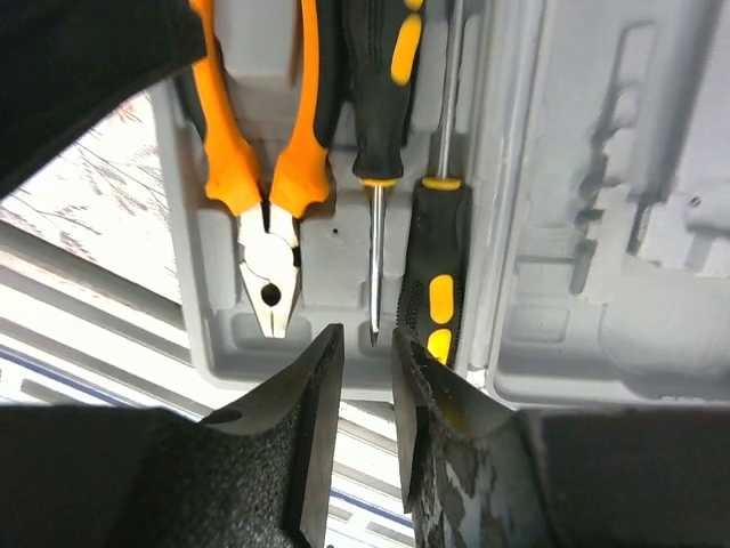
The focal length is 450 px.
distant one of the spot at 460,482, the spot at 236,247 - The spot at 236,247
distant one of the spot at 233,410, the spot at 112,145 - The spot at 112,145
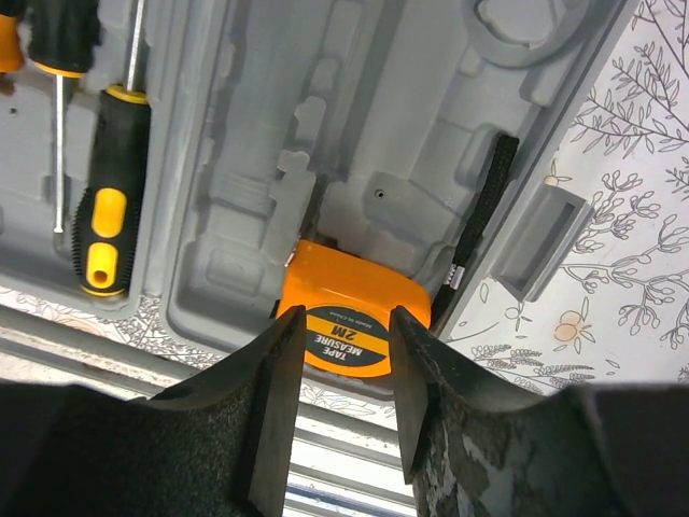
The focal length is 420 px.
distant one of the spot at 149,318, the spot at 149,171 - The spot at 149,318
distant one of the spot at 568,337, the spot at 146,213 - The spot at 568,337
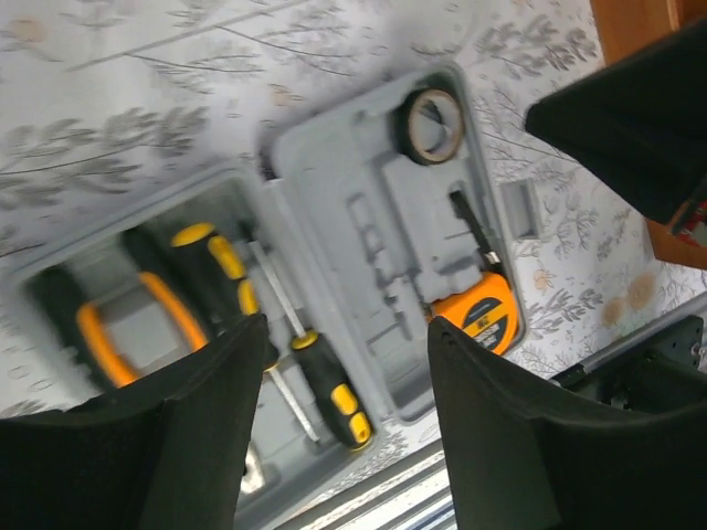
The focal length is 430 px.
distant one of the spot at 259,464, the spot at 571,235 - The spot at 571,235
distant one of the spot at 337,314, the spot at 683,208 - The spot at 337,314
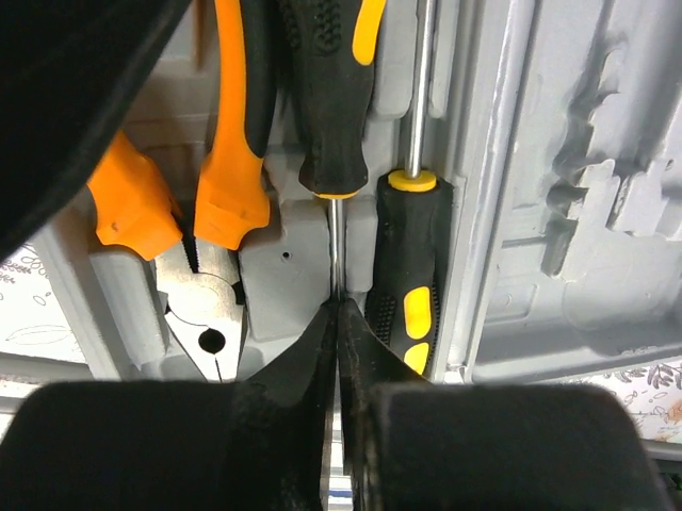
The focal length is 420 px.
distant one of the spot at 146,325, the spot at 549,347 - The spot at 549,347
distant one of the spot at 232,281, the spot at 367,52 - The spot at 232,281
